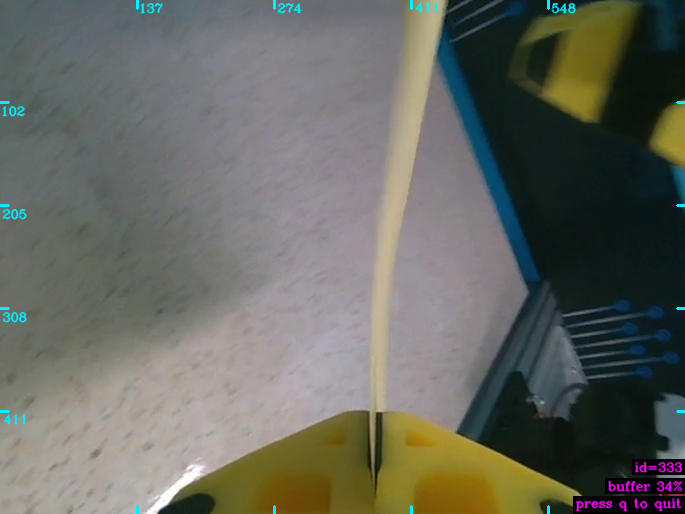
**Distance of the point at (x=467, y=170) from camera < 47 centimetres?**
No.

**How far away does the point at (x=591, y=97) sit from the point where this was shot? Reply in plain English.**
Around 24.4 centimetres.

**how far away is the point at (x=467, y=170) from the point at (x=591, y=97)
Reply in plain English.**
37.6 centimetres

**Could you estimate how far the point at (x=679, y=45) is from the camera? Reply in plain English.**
It's about 23.7 centimetres away.

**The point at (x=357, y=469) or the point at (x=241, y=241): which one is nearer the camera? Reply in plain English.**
The point at (x=357, y=469) is closer to the camera.

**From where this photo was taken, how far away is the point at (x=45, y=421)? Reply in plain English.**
It's roughly 22.1 centimetres from the lens.

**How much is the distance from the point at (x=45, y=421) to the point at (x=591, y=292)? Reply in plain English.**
Estimated: 69.8 centimetres.

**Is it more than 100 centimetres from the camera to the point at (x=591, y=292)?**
No.

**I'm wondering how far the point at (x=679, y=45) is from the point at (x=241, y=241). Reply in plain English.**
25.8 centimetres

